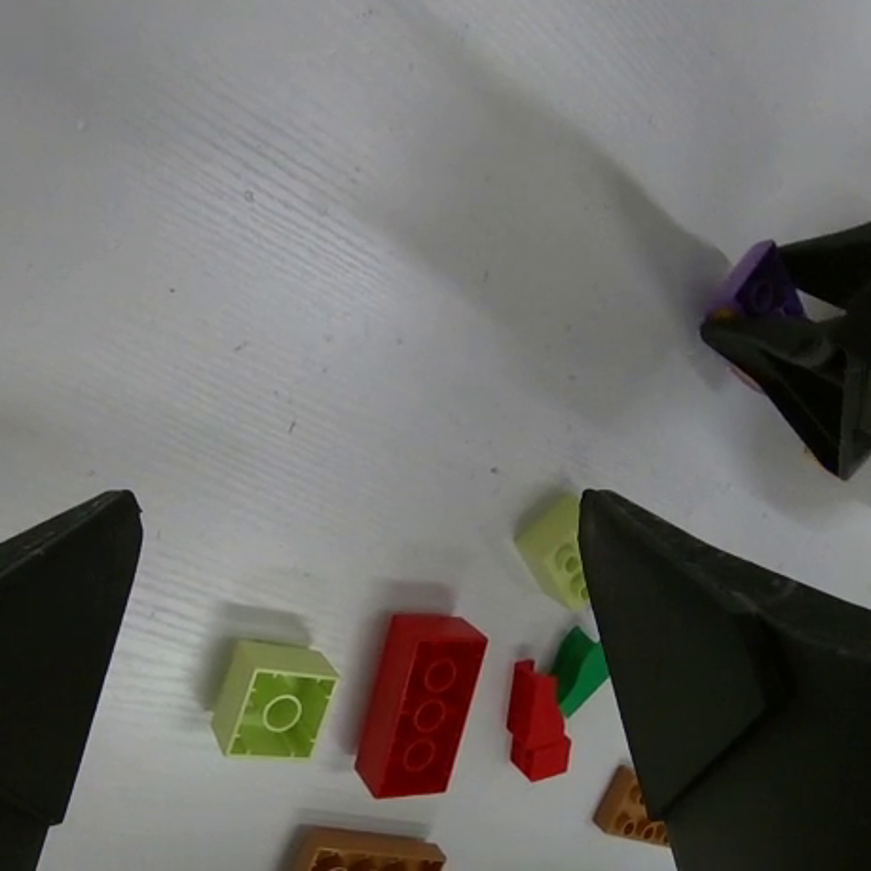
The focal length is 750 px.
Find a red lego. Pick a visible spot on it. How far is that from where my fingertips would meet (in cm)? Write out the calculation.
Where the fingertips would meet: at (353, 507), depth ≈ 14.9 cm
Red lego: at (435, 653), depth ≈ 26.8 cm
Ahead = object depth − fingertip depth = 26.8 − 14.9 = 11.9 cm
Right of the fingertips ≈ 2.5 cm
Down from the fingertips ≈ 6.6 cm
Distance = √(ahead² + right² + down²) = √(11.9² + 2.5² + 6.6²) = 13.8 cm
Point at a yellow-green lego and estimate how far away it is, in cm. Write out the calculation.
Position in the image: (274, 699)
Edge pixels: (255, 757), (292, 645)
Apparent span = √((292 − 255)² + (757 − 645)²) = 118 px
Real span ≈ 3.7 cm
Distance from the camera = focal length × real span ÷ apparent span = 750 × 3.7 ÷ 118 = 23.5 cm
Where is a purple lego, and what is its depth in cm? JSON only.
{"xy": [759, 291], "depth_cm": 29.8}
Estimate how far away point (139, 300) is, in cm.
21.6
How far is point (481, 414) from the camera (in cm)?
27.9
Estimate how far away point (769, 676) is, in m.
0.077
